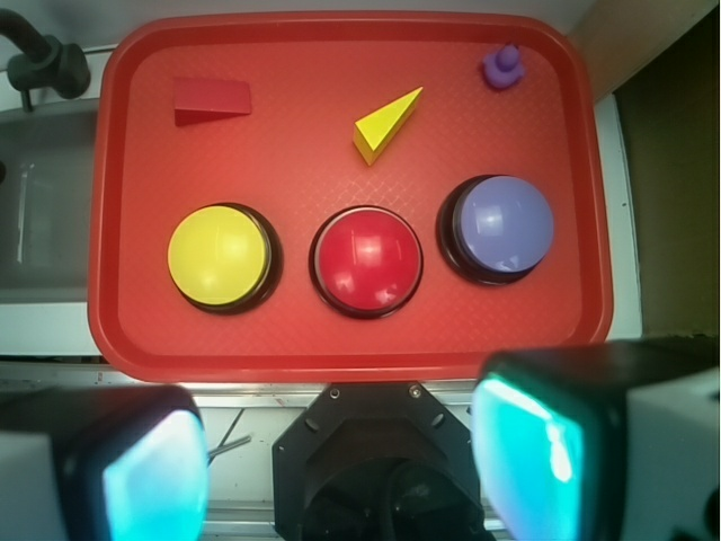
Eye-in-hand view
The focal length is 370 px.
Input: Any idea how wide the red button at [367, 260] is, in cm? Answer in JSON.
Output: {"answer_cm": 7.9}
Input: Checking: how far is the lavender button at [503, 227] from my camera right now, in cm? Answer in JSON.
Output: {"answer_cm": 25.9}
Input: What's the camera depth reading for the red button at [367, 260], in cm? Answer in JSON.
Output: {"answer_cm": 26.1}
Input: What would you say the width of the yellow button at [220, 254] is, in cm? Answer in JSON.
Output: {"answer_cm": 7.1}
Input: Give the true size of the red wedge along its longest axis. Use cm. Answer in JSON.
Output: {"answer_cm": 6.1}
